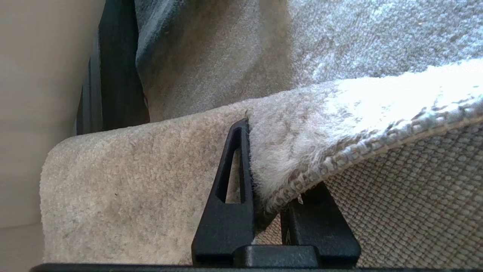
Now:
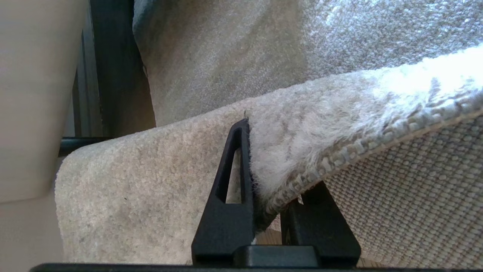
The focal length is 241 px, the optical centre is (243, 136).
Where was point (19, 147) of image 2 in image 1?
[19, 179]
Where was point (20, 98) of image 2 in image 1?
[23, 136]
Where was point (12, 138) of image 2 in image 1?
[12, 171]
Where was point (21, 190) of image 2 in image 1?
[17, 219]
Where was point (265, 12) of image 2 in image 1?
[257, 60]
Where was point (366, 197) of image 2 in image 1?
hidden
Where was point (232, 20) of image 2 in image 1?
[227, 64]
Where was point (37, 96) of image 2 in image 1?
[39, 134]
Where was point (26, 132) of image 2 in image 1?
[26, 165]
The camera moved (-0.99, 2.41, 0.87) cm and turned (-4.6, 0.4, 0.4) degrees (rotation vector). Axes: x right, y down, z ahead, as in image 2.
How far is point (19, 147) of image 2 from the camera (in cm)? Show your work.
Same point in image 1: (19, 179)
Lens distortion: too large to triangulate
Depth by eye ≈ 37.8 cm
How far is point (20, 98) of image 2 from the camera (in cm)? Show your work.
Same point in image 1: (23, 136)
Lens distortion: too large to triangulate
Depth by eye ≈ 28.0 cm
